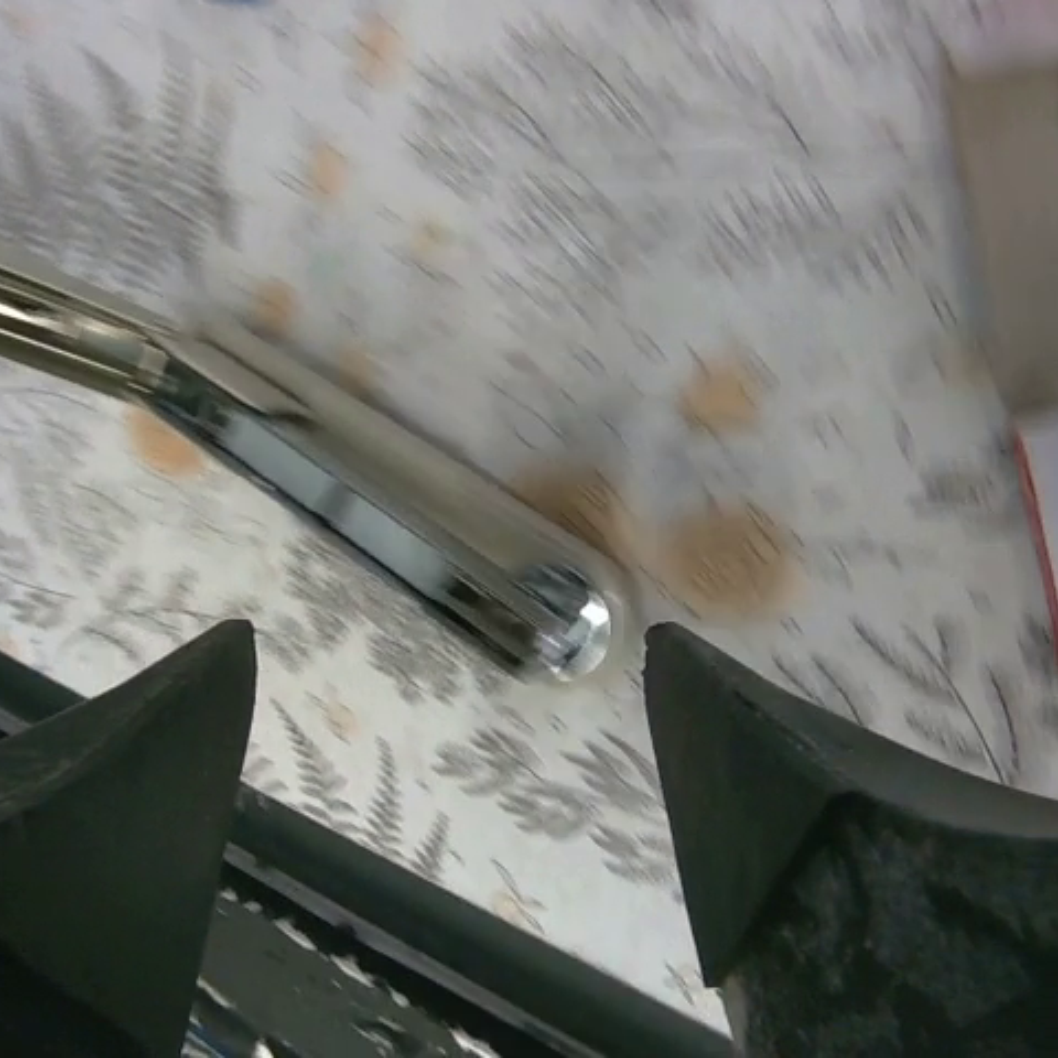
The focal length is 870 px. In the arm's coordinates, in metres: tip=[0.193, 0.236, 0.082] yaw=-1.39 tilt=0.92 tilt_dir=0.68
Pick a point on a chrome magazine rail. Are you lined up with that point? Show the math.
Chrome magazine rail: at (382, 497)
Spot straight below the gripper: (595, 595)
Error right in the picture: about -0.048 m
Error up in the picture: about 0.022 m
Picture right, in the arm's axes = (cos(yaw), sin(yaw)) = (cos(-1.39), sin(-1.39)) = (0.180, -0.984)
Picture up, in the arm's axes = (-sin(yaw), cos(yaw)) = (0.984, 0.180)
Move = error right * picture right + error up * picture up = -0.048 * (0.180, -0.984) + 0.022 * (0.984, 0.180) = (0.013, 0.051) m
Target = tip + move = (0.193, 0.236) + (0.013, 0.051) = (0.206, 0.287) m
Length of the move = sqrt(0.013^2 + 0.051^2) = 0.053 m
Lined up (within 0.02 m)? 0.053 >= 0.02, so no
